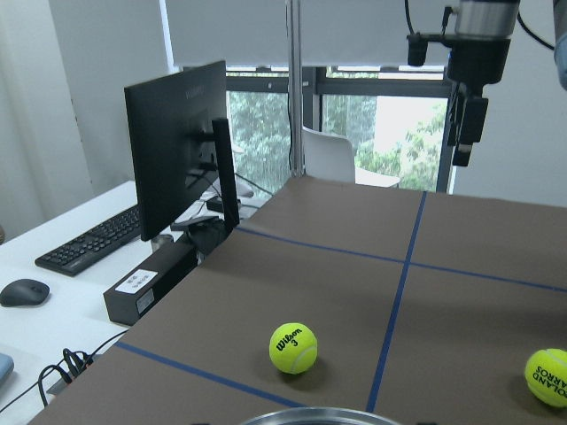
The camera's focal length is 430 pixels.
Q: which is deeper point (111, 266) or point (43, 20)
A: point (43, 20)
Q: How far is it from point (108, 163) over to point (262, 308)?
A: approx. 5.7 feet
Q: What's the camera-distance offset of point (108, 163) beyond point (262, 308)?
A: approx. 4.6 feet
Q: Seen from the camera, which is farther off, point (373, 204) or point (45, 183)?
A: point (45, 183)
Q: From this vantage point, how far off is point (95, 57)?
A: approx. 6.6 feet
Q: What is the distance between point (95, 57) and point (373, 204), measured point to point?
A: approx. 5.5 feet
